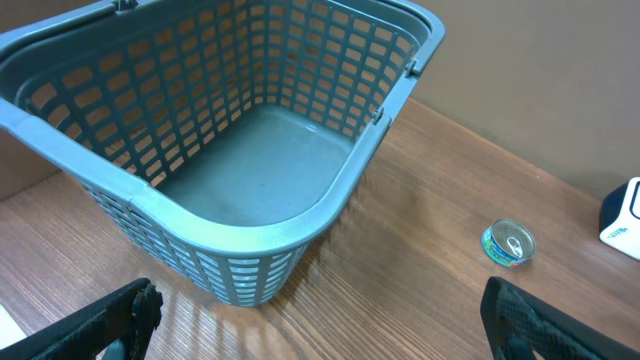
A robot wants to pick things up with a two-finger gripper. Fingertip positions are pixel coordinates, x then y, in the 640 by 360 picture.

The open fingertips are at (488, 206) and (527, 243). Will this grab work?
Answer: No

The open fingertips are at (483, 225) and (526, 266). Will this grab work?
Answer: Yes

